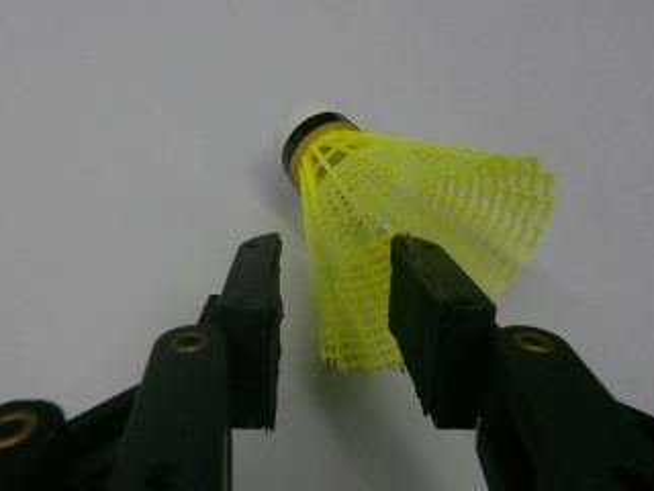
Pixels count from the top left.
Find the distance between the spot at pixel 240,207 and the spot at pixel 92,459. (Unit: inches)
Taking depth into account, the spot at pixel 240,207 and the spot at pixel 92,459 are 3.8 inches apart.
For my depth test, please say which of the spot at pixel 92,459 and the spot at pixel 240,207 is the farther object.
Between the spot at pixel 92,459 and the spot at pixel 240,207, the one lying at greater depth is the spot at pixel 240,207.
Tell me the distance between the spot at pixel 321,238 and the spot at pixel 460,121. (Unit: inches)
The direct distance between the spot at pixel 321,238 and the spot at pixel 460,121 works out to 3.4 inches.
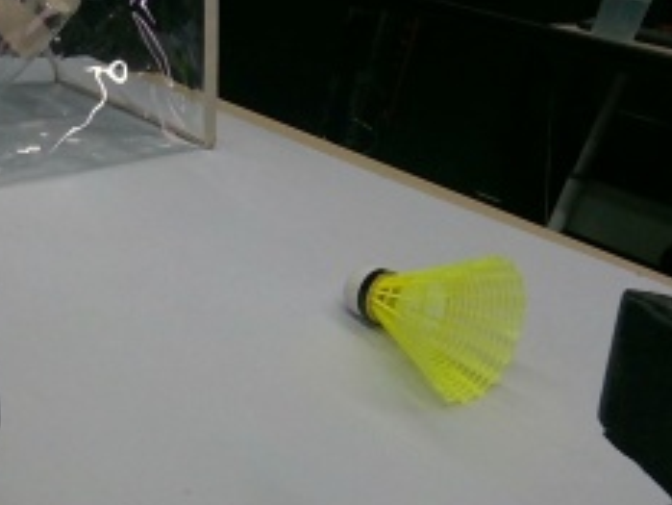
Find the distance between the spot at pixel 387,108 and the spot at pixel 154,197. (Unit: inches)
Taking depth into account, the spot at pixel 387,108 and the spot at pixel 154,197 are 70.9 inches apart.
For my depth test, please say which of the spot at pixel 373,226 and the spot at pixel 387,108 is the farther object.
Between the spot at pixel 373,226 and the spot at pixel 387,108, the one lying at greater depth is the spot at pixel 387,108.
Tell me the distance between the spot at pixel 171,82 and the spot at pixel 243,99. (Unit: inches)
The direct distance between the spot at pixel 171,82 and the spot at pixel 243,99 works out to 48.9 inches.
